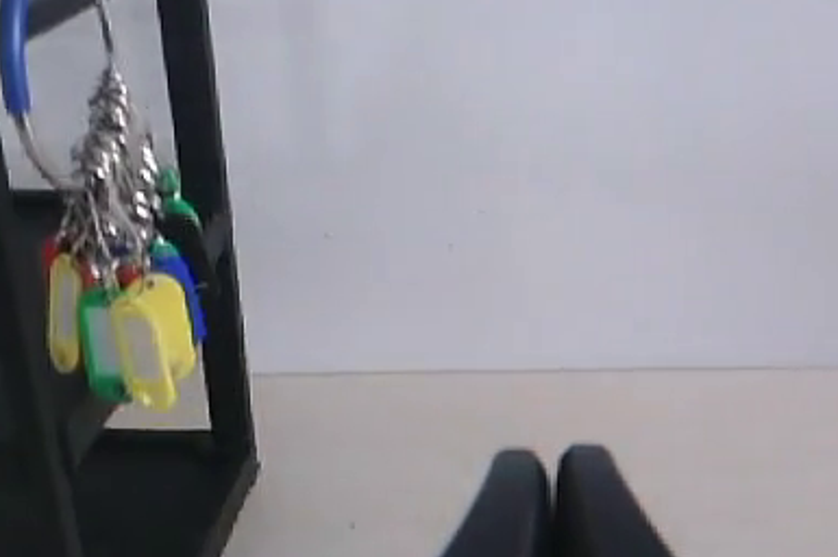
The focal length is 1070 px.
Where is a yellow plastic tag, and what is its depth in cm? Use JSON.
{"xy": [64, 277], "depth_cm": 40.0}
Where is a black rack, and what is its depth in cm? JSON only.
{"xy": [48, 542], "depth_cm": 39.7}
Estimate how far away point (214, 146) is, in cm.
55.0
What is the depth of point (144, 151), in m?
0.416
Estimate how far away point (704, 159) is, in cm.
69.8
